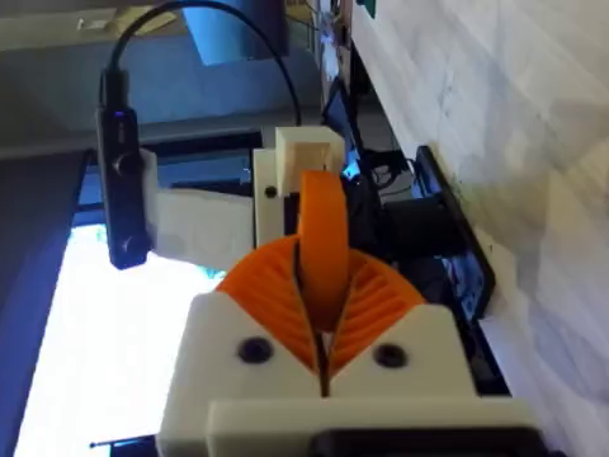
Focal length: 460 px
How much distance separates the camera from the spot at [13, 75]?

Close to 2.487 m.

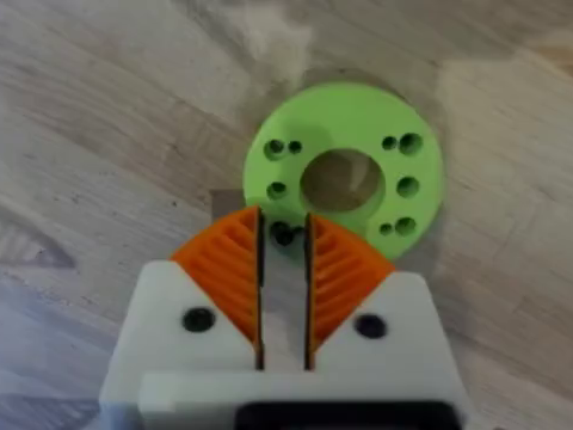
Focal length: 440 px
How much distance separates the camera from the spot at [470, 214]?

Close to 0.221 m.

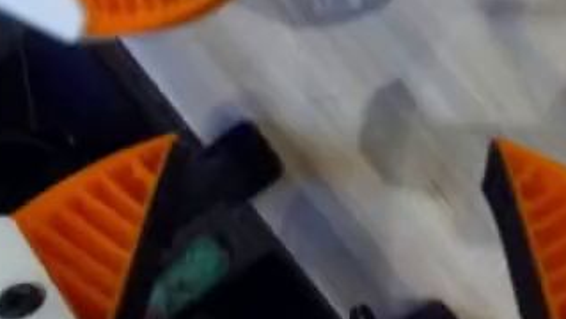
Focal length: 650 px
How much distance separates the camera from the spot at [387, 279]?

Close to 0.417 m.

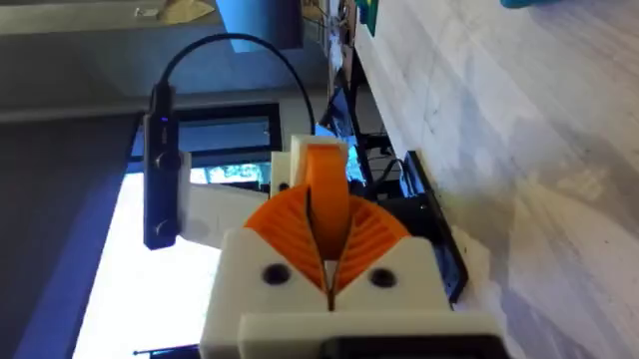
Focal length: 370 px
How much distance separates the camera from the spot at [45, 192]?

Close to 2.211 m.

